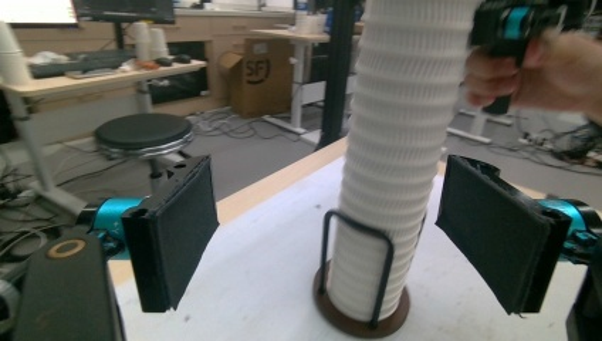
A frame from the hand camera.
Determine whether the surface at column 493, row 29 is positioned farther from the camera than the brown disc holder near column 362, row 313.
No.
Determine whether the surface at column 244, row 172 is positioned farther from the camera than the surface at column 168, row 267.
Yes.
Determine whether the surface at column 74, row 31 is positioned farther from the camera than the surface at column 362, row 178.
Yes.
Determine whether the surface at column 152, row 90 is positioned farther from the camera than the surface at column 278, row 239.
Yes.
Roughly how far is the surface at column 278, row 239 from the brown disc holder near column 362, row 313 in the actual scene? No need to be exact. Tell me briefly.
Somewhere around 0.16m.
Estimate the true distance between the surface at column 152, row 90 and the surface at column 74, row 31. No need to be exact. Tell me briefly.
I'd say 0.64m.
